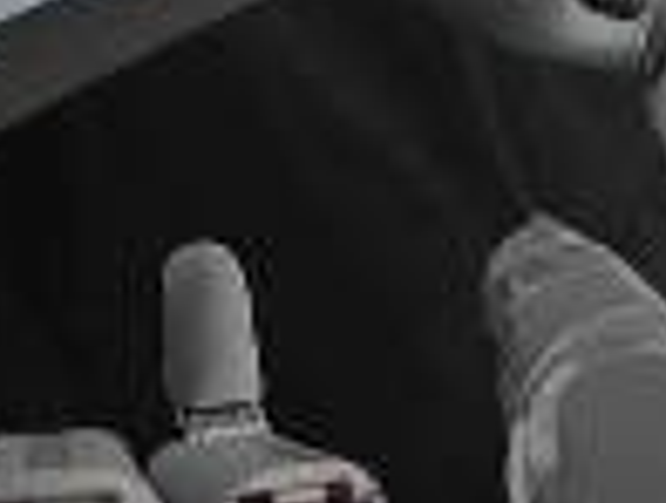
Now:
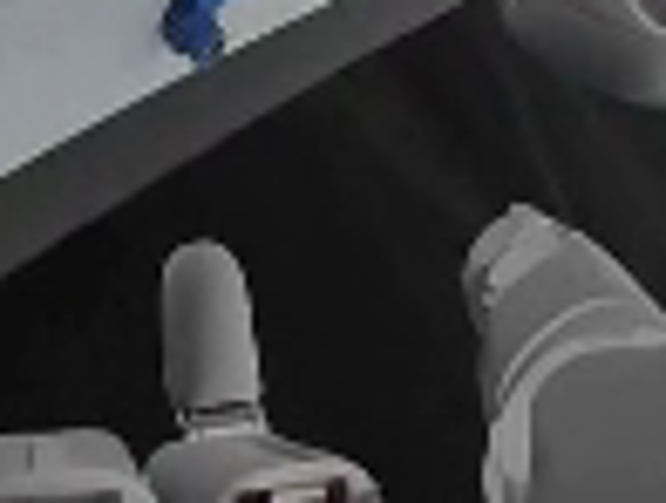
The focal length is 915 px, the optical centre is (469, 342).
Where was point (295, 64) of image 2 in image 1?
out of view
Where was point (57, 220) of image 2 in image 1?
out of view
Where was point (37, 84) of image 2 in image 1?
out of view
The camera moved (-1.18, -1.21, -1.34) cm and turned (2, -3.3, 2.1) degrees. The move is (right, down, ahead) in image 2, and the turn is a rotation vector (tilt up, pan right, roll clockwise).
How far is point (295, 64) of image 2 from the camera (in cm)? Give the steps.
Same point in image 1: out of view, so can't triangulate
Estimated depth ≈ 49.5 cm
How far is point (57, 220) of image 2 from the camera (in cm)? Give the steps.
Same point in image 1: out of view, so can't triangulate
Estimated depth ≈ 37.0 cm
